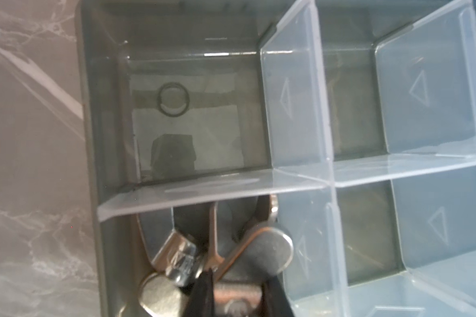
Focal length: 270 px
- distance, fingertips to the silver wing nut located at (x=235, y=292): 1.2 centimeters
